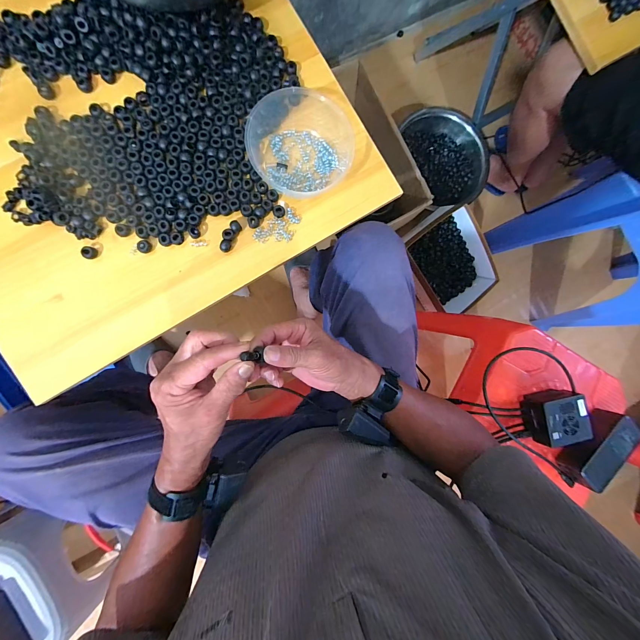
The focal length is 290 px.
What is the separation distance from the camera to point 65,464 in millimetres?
377

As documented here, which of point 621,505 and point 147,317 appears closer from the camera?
point 147,317

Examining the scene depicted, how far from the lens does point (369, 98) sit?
75.0 centimetres

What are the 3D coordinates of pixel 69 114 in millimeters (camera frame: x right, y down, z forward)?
(-329, -269, 377)

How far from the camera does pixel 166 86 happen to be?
388 millimetres

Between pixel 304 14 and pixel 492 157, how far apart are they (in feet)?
2.165

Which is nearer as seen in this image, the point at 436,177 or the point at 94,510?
the point at 94,510

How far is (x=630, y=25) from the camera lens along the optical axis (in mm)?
483

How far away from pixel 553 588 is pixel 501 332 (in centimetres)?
41.5

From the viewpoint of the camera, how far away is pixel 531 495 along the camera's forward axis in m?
0.287

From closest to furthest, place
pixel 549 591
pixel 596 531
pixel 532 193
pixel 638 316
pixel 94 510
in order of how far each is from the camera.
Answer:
pixel 549 591 → pixel 596 531 → pixel 94 510 → pixel 638 316 → pixel 532 193

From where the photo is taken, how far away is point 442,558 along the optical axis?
0.705ft

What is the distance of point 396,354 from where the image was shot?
44.3 centimetres

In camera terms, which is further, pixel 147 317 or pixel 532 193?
pixel 532 193

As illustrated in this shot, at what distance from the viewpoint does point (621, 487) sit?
101.8 cm

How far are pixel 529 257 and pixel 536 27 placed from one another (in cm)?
66.1

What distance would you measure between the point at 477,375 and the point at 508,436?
4.17 inches

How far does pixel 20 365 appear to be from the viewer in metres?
0.366

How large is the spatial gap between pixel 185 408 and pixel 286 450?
17.2cm

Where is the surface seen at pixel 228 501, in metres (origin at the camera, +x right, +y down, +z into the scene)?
(-0.108, 0.216, 0.341)

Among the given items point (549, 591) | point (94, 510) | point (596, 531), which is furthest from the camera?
point (94, 510)

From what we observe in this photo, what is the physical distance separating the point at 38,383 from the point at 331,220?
0.446 m

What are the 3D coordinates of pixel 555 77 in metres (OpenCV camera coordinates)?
(0.465, -0.479, 0.566)
